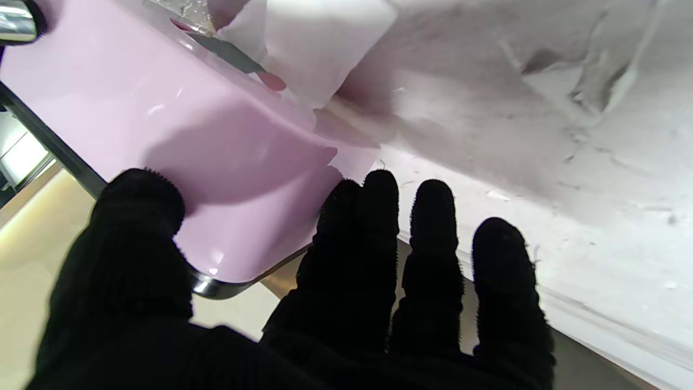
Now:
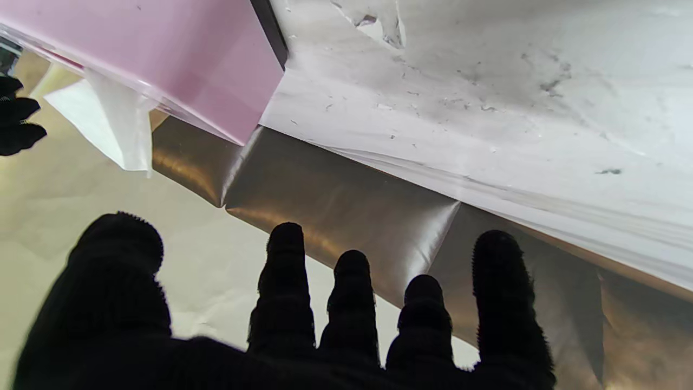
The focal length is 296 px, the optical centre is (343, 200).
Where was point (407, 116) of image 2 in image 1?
[532, 215]
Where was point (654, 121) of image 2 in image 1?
out of view
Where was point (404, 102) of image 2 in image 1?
[540, 196]
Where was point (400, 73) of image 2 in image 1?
[564, 155]
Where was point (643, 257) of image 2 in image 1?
out of view
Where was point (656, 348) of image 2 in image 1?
out of view
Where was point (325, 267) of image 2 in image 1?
hidden
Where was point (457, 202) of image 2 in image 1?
hidden
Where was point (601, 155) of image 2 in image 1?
out of view
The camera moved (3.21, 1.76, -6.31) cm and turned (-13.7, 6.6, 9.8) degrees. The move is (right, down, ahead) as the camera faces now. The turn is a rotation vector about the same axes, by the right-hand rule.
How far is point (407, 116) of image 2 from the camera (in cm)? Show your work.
In image 1: (532, 215)
Lens distortion: small
With the camera's turn undone = (532, 215) rotated by (13.7, -6.6, -9.8) degrees = (486, 116)
Parallax in x = 486 - 407 = 79 px
Pixels from centre = 486 - 343 = 143 px
Depth = (focal length * move right - pixels from centre * move ahead) / parallax = (296 * 3.21 - 143 * (-6.31)) / 79 = (950.16 - (-902.33)) / 79 = 1852.49 / 79 = 23.4 cm
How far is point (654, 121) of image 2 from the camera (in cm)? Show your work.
In image 1: out of view, so can't triangulate
Estimated depth: about 12.4 cm
